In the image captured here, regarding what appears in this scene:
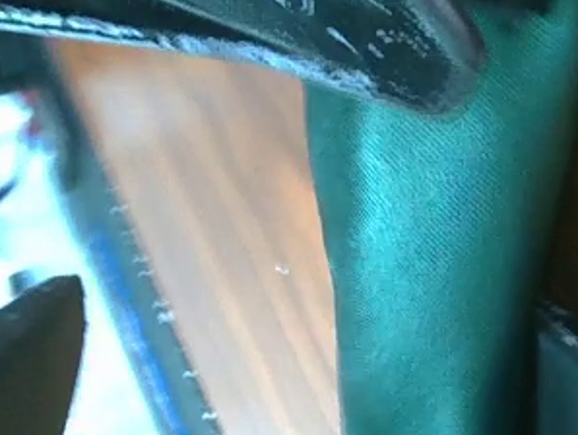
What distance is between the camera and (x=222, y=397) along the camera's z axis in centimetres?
34.7

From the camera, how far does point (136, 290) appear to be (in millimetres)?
416

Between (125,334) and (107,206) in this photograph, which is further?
(125,334)

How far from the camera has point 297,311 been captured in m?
0.239

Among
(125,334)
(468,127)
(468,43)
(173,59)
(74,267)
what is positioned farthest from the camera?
(74,267)

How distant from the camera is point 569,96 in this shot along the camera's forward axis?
110 mm

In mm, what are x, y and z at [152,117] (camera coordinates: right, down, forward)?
(-55, -40, 307)

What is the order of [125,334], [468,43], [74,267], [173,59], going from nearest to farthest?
[468,43], [173,59], [125,334], [74,267]

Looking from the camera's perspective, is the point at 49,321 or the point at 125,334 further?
the point at 125,334

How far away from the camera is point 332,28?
0.093 meters

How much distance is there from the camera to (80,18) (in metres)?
0.104

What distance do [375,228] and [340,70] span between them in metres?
0.037

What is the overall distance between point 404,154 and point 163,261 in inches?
10.04

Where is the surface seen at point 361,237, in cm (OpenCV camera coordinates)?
(1.2, 0.3, 13.0)

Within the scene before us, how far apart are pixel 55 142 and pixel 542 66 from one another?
0.391 metres

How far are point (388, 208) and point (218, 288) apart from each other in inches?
7.35

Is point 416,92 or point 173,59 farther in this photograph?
point 173,59

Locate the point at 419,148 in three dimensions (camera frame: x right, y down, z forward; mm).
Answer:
(20, -11, 116)

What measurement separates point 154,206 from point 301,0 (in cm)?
26.6

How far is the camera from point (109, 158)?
1.287 ft

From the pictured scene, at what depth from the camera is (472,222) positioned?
11.6 centimetres

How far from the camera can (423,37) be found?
0.088 m

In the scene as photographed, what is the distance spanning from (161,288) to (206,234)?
3.73 inches
